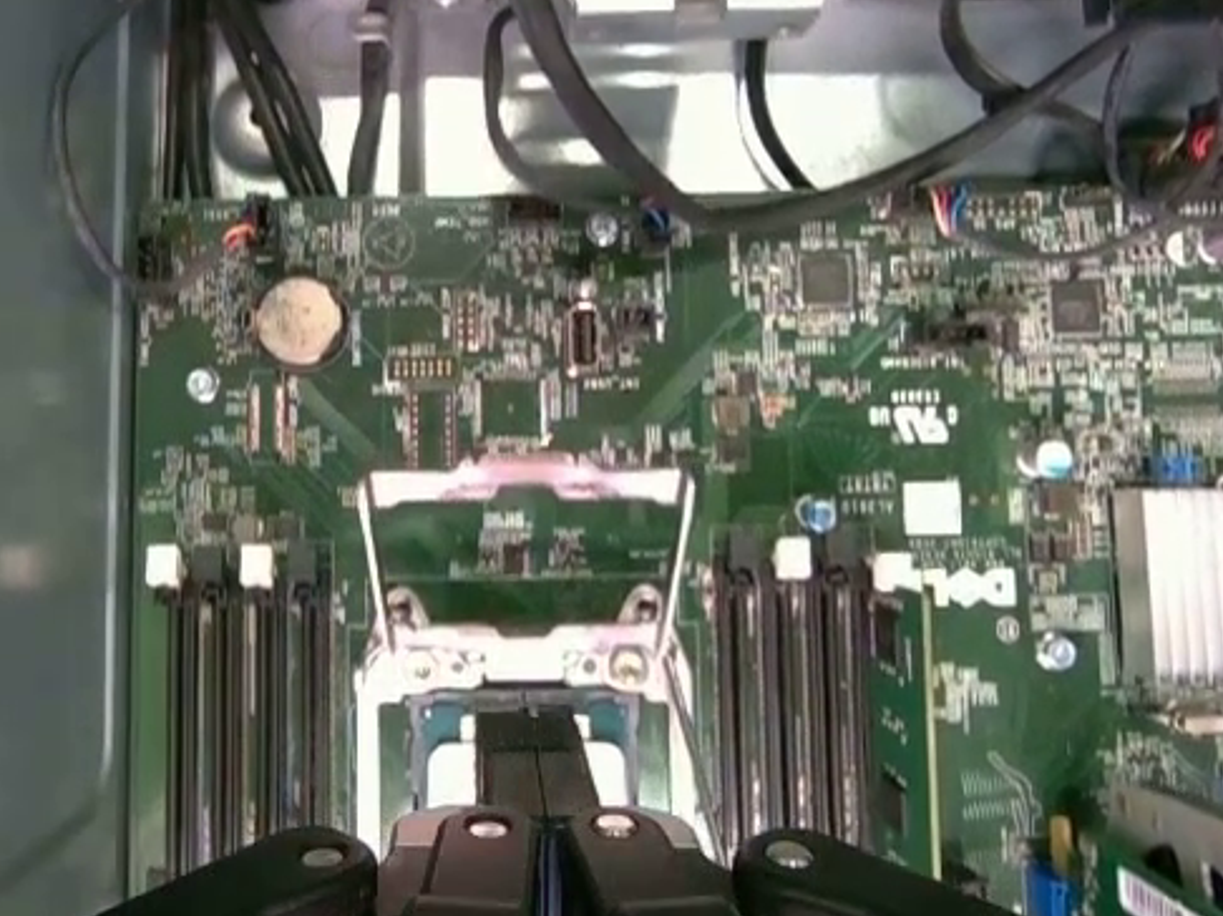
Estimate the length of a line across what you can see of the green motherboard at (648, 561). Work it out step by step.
True span ≈ 21.9 cm
Edges: (139, 561), (1116, 561)
Span in pixels = 1116 - 139 = 977 px
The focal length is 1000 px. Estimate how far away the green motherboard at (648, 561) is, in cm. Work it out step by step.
Depth = focal length * true span / span in pixels = 1000 * 21.9 / 977 = 22.4 cm
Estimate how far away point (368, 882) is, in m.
0.099
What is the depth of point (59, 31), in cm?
20.3
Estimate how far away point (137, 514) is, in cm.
23.3
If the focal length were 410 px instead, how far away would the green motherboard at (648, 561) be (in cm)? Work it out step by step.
Depth = focal length * true span / span in pixels = 410 * 21.9 / 977 = 9.2 cm
